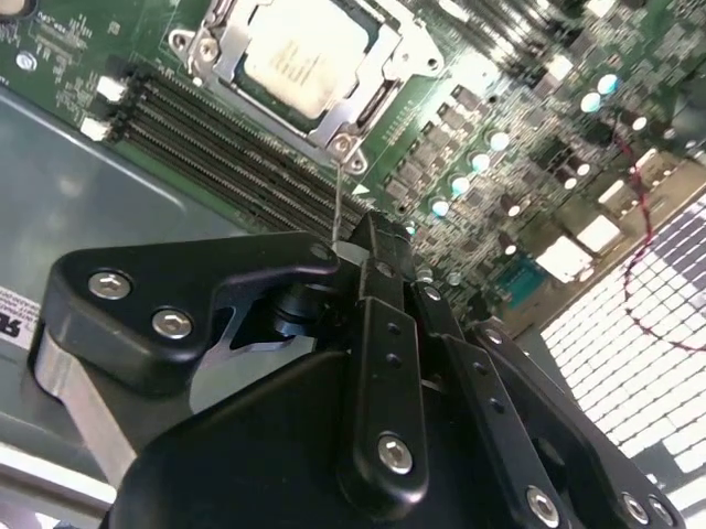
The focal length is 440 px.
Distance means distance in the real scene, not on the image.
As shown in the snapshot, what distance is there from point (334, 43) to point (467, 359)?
0.144 m

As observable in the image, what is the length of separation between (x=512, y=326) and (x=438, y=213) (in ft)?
0.245

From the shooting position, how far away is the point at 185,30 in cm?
18.4

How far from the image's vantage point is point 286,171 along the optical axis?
0.214 meters

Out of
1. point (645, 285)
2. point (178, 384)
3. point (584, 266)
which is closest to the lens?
point (178, 384)

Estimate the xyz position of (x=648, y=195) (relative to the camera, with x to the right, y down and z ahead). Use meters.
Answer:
(0.138, -0.031, 0.201)

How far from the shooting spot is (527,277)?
233 millimetres

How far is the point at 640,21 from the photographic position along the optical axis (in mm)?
181

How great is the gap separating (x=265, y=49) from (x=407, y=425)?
0.167 m

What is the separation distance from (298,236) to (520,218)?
0.154 metres

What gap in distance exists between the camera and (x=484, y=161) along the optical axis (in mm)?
203

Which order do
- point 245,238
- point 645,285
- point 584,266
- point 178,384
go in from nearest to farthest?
point 178,384, point 245,238, point 645,285, point 584,266

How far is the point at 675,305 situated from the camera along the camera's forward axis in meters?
0.165

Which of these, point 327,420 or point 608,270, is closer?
point 327,420

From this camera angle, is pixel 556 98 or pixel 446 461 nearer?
pixel 446 461

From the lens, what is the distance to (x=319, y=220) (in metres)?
0.227

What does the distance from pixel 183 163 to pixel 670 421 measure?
225mm

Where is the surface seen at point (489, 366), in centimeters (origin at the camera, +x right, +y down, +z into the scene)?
(3.0, 2.3, 9.5)

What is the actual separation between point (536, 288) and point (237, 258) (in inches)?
7.34

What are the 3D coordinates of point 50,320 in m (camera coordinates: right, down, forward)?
(-0.047, 0.009, 0.068)

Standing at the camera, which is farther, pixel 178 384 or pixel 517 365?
pixel 517 365

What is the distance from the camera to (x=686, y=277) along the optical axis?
0.167 metres

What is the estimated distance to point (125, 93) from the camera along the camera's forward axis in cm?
18.4
